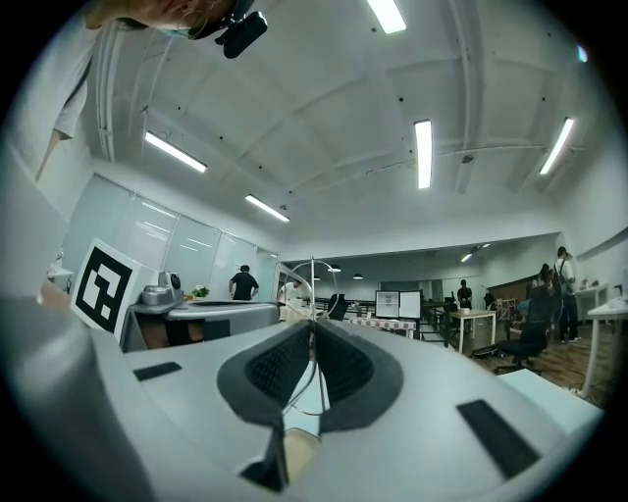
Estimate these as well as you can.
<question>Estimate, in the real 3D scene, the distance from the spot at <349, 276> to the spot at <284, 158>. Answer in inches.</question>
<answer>That's roughly 198.4 inches.</answer>
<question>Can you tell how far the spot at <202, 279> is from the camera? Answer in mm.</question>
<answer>That's 2821 millimetres.</answer>
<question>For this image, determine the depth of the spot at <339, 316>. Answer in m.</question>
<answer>Looks like 2.613 metres.</answer>
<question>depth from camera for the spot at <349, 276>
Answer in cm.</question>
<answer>I'd say 615.7 centimetres.</answer>
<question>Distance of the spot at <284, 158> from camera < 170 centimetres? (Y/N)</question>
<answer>N.</answer>
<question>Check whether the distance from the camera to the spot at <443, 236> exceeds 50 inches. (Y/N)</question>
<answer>Y.</answer>
